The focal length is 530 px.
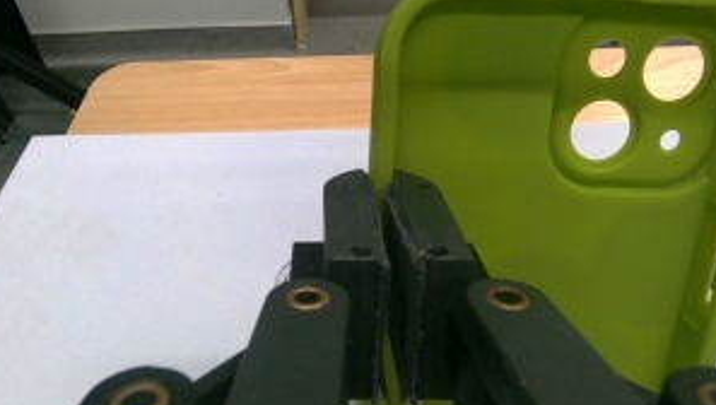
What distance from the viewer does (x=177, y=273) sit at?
217mm

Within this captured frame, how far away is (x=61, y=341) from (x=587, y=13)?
0.680 feet

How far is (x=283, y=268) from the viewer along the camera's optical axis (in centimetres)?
21.9

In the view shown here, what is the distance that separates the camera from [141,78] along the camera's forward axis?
1.109 ft

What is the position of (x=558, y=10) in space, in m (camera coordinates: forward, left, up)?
(0.092, -0.035, 0.034)

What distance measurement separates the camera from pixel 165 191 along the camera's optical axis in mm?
246

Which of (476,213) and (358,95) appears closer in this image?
(476,213)

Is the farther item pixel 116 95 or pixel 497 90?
pixel 116 95

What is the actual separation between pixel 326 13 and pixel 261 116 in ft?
4.315

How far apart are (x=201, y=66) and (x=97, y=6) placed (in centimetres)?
117.0

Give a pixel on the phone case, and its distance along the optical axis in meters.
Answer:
[558, 222], 0.104 meters

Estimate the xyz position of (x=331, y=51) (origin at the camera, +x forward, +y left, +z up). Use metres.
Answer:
(1.403, 0.075, 0.409)

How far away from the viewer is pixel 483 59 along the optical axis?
0.305 ft

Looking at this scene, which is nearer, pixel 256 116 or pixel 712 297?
pixel 712 297

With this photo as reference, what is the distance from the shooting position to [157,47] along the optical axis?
1362mm

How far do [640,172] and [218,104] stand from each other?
26.5 centimetres

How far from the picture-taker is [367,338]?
0.252 ft

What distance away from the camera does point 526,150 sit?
0.099 m
